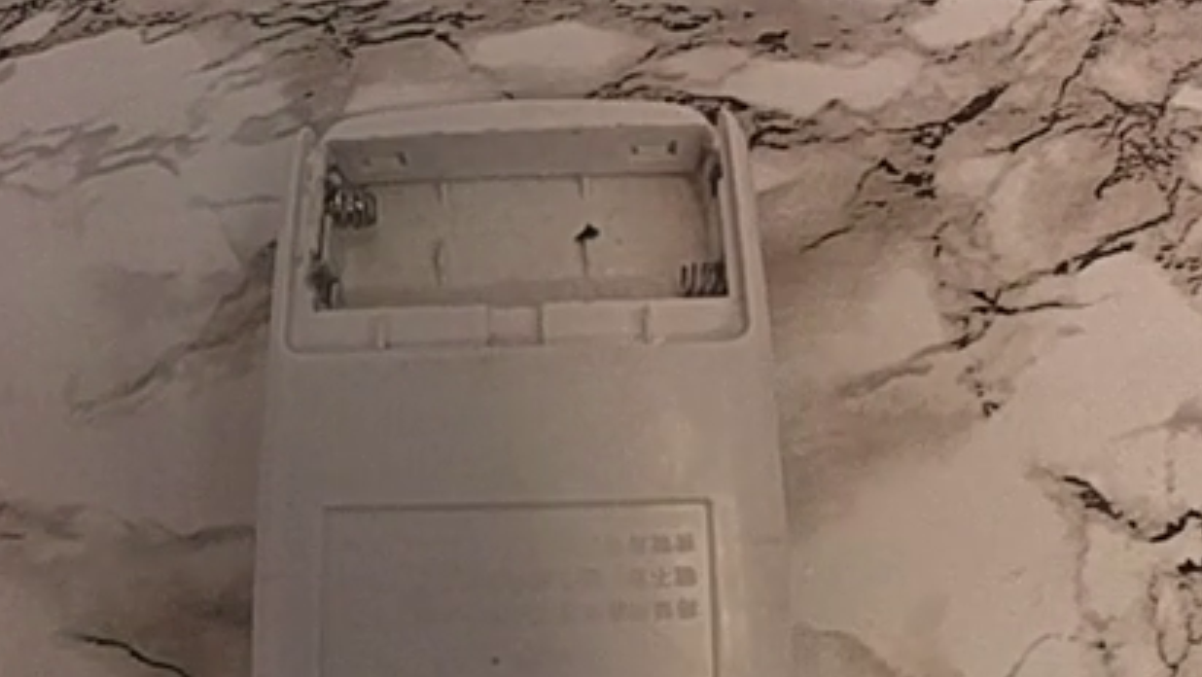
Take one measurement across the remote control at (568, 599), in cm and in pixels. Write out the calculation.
Actual span ≈ 5.1 cm
Edge pixels: (258, 599), (783, 599)
Apparent span = 783 - 258 = 525 px
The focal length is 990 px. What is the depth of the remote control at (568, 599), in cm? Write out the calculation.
Distance from the camera = focal length × actual span / apparent span = 990 × 5.1 / 525 = 9.6 cm
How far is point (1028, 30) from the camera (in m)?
0.13
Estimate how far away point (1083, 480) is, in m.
0.12
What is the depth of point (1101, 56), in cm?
13.4
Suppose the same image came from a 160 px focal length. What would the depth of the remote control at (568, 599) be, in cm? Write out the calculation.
Distance from the camera = focal length × actual span / apparent span = 160 × 5.1 / 525 = 1.6 cm
